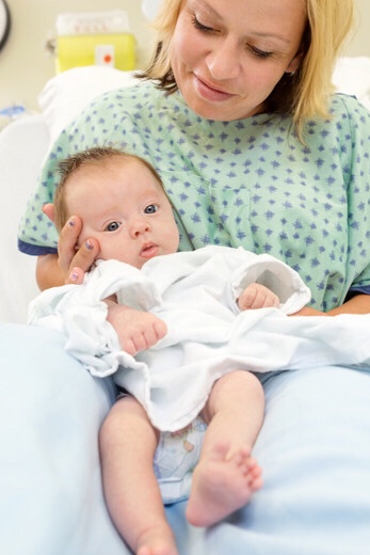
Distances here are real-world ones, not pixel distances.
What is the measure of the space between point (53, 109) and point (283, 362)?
4.22 ft

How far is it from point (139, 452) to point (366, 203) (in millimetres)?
702

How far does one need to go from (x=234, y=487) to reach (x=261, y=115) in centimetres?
85

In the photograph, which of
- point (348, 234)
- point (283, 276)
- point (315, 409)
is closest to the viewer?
point (315, 409)

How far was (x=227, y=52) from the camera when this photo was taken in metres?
1.17

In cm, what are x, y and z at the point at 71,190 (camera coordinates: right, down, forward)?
(-16, -13, 112)

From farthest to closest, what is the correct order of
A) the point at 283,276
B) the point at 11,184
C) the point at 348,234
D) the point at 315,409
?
the point at 11,184 > the point at 348,234 > the point at 283,276 > the point at 315,409

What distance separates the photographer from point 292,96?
135 centimetres

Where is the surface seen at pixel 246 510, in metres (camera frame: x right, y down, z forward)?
(0.06, 0.21, 0.69)

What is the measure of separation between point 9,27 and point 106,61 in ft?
1.98

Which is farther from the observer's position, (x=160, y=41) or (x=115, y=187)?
(x=160, y=41)

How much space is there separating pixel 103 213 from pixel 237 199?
27cm

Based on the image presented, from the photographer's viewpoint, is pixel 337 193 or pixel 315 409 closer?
pixel 315 409

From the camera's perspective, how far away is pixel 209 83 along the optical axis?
1.22 meters

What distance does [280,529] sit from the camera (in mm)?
635

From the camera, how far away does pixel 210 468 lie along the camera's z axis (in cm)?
67

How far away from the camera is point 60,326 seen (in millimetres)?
979

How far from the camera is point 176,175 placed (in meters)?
1.30

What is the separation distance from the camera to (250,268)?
1.06 m

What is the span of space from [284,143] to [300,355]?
52 centimetres

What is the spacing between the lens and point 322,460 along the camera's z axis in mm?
666

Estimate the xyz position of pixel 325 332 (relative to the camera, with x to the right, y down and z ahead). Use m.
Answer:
(0.17, 0.07, 0.91)

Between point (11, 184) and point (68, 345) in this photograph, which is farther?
point (11, 184)
